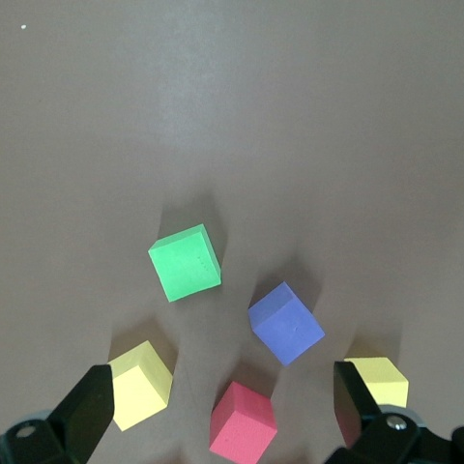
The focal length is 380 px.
In pixel coordinates, is x of the yellow block seen at (387,384) minus x of the red block seen at (243,424) negative or positive?
a: positive
b: negative
a
I want to add a text label beside the green cube seen at (185,261) on its side facing the gripper. Should it go to the left or right of the green cube seen at (185,261)?
a: right
b: left
a
To move the yellow foam cube seen at (142,379) away from the middle of the image, do I slide it left or right?
a: right
b: left
b
